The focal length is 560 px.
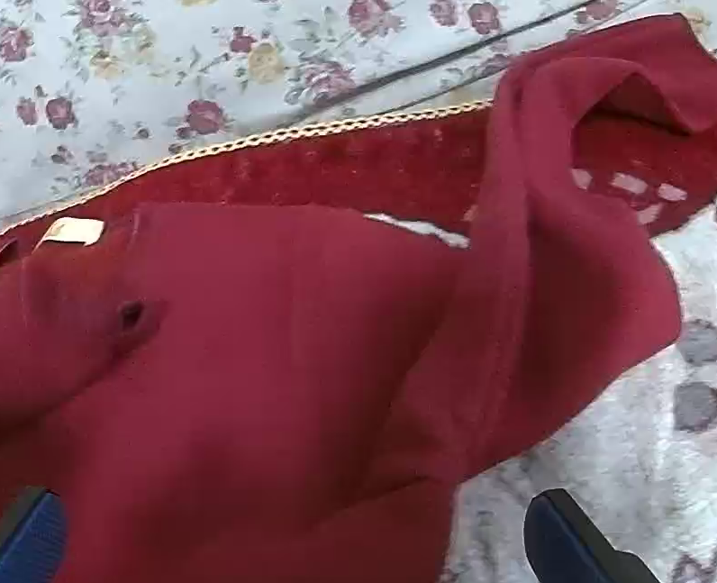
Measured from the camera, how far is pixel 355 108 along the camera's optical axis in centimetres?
31.8

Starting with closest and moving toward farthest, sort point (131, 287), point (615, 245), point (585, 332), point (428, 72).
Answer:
point (585, 332), point (615, 245), point (131, 287), point (428, 72)

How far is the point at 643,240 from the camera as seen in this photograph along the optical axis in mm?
197

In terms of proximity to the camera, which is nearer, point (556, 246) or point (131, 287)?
point (556, 246)

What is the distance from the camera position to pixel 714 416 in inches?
6.66

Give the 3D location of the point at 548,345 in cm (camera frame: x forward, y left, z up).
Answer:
(16.8, -6.0, -1.6)

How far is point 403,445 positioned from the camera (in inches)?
5.57

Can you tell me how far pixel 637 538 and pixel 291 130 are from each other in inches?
10.89

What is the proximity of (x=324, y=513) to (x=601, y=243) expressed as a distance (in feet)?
0.444

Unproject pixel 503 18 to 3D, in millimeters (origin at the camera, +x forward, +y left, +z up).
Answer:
(292, -88, 161)

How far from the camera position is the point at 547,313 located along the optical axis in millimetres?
176

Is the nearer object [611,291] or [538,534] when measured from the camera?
[538,534]

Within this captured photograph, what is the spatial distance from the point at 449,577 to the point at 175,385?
0.120 m

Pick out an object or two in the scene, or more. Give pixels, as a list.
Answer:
- thin dark cable (586, 4)

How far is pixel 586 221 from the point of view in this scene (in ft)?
0.663

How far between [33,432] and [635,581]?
0.213 meters

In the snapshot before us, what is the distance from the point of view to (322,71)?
0.303 metres

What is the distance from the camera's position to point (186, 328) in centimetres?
21.7
